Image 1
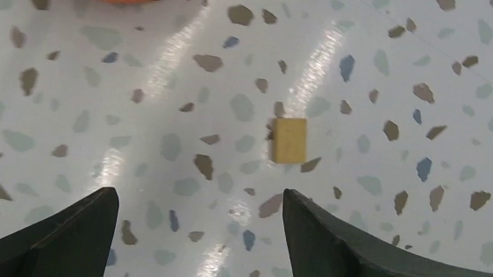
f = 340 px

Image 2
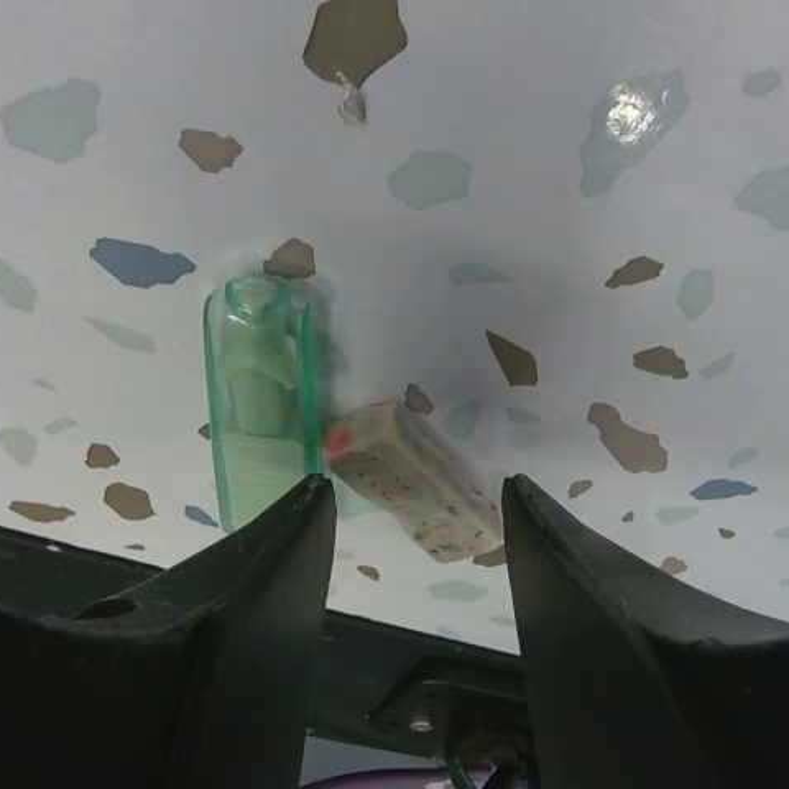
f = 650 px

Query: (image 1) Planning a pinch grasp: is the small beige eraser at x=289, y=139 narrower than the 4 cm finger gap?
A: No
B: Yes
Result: B
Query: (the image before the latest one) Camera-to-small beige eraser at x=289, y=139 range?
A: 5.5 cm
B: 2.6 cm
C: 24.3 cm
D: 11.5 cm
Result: C
